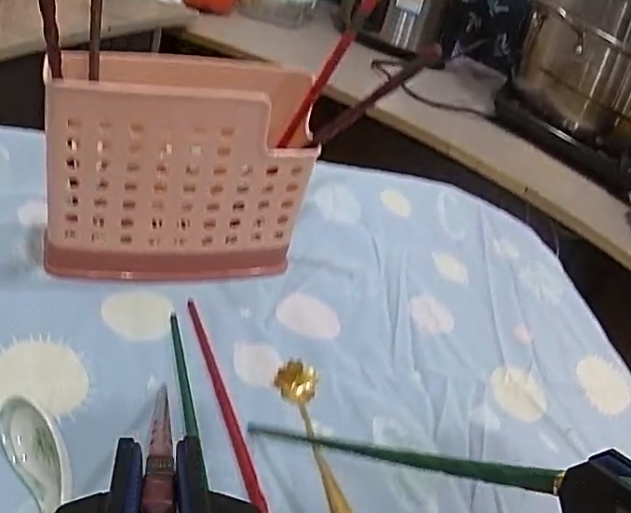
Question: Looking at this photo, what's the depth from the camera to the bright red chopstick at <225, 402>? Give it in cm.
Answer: roughly 32.6 cm

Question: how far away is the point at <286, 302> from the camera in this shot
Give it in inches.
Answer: roughly 16.5 in

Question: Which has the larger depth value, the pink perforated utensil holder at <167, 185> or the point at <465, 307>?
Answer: the point at <465, 307>

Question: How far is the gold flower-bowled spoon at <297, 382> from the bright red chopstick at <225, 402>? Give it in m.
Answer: roughly 0.049 m

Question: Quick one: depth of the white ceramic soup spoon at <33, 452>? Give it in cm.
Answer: roughly 25.7 cm

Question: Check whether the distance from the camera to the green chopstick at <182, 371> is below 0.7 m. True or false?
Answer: true

